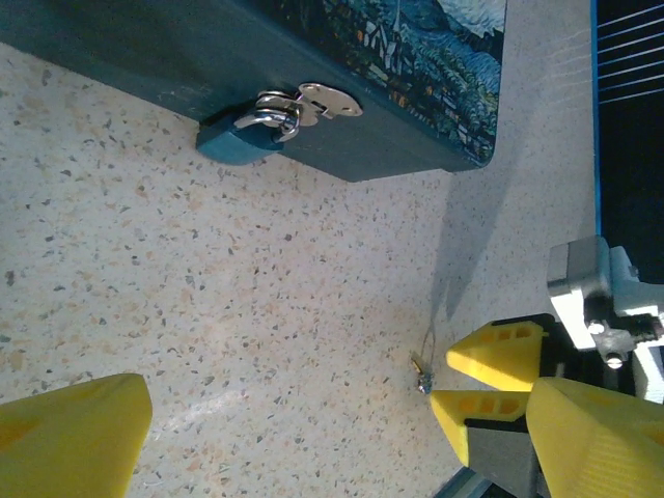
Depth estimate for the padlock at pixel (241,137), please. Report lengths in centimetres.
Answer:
The padlock at pixel (241,137) appears at a camera distance of 14.2 cm.
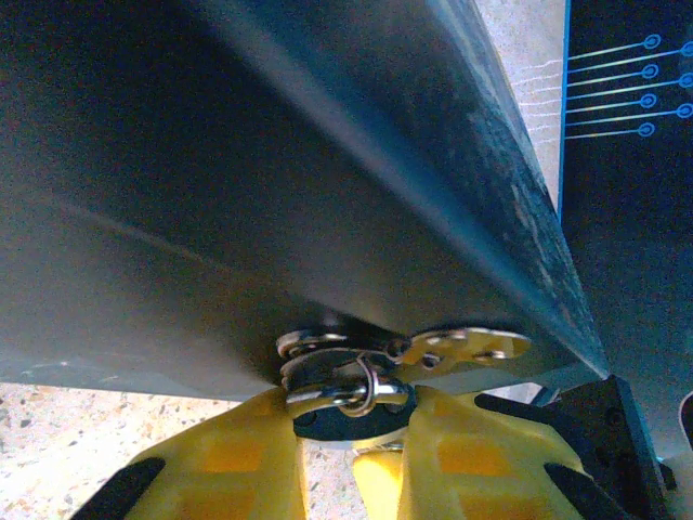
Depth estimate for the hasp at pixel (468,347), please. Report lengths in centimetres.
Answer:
The hasp at pixel (468,347) appears at a camera distance of 7.4 cm.
